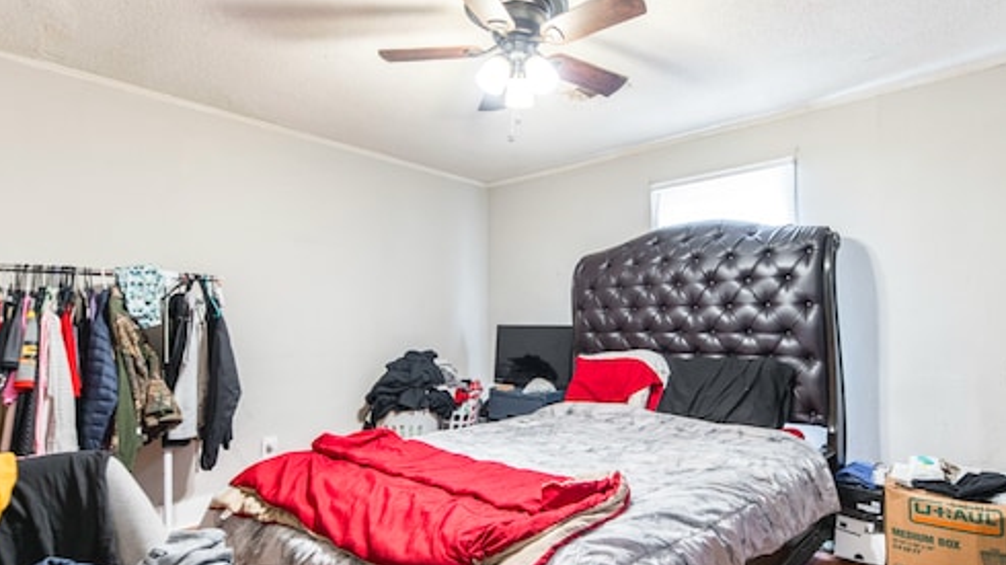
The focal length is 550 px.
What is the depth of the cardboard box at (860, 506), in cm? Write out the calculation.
Edge pixels: (839, 481), (881, 532)
Physical size ≈ 30.4 cm
Apparent size = √((881 − 839)² + (532 − 481)²) = 66 px
Distance from the camera = focal length × physical size ÷ apparent size = 550 × 30.4 ÷ 66 = 253.3 cm
